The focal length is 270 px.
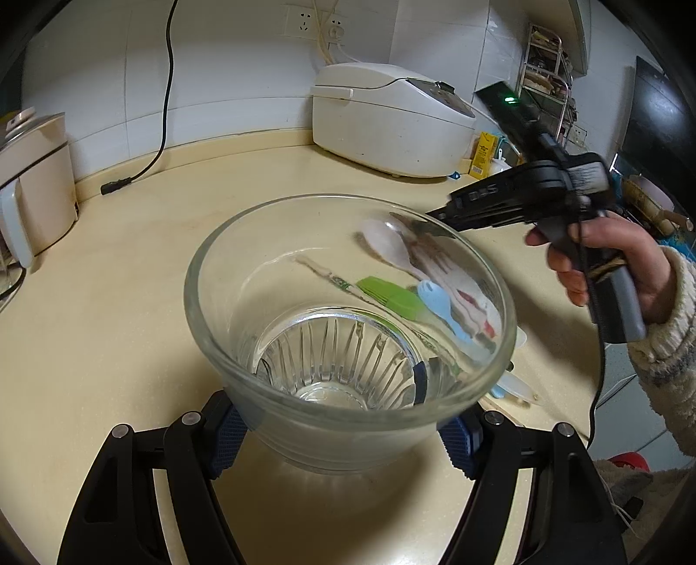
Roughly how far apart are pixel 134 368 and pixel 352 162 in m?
0.51

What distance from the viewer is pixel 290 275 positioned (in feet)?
0.39

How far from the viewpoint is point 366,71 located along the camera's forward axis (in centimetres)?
33.2

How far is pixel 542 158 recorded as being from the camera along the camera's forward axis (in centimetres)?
12.3

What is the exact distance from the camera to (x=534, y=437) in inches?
2.41

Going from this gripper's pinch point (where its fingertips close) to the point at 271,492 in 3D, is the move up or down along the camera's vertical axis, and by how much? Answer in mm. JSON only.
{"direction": "down", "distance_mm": 66}

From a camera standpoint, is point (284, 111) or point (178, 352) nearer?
point (178, 352)

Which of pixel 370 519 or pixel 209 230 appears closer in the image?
pixel 370 519

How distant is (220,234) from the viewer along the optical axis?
8.7 cm

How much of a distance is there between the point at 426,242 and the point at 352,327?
54 millimetres

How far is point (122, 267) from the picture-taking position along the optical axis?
0.21 metres

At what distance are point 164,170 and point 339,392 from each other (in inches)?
20.84

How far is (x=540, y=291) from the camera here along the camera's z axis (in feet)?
0.85

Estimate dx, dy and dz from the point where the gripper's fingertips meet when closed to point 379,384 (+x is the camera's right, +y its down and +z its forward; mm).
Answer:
(20, 14, 5)

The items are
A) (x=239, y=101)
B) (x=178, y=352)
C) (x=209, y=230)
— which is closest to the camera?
(x=178, y=352)

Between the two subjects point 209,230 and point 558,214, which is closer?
point 558,214

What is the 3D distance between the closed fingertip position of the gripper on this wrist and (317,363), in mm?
16

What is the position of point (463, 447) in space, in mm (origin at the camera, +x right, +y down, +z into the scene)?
(39, 49, 68)

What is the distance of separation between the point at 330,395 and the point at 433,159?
41.9 centimetres

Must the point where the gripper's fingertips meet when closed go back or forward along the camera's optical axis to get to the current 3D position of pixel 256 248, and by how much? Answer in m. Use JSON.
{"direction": "back", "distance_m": 0.026}

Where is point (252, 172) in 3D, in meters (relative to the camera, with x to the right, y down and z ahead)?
(-0.153, -0.205, 0.406)

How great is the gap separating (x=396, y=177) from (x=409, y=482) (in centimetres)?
47.2

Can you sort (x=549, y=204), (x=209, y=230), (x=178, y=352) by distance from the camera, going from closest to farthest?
(x=549, y=204) → (x=178, y=352) → (x=209, y=230)

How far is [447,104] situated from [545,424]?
44.4 cm

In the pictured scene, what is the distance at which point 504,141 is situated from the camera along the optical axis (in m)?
0.59

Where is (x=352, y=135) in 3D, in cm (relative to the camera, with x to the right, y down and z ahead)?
(1.8, -28.5, 42.6)

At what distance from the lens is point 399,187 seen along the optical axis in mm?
422
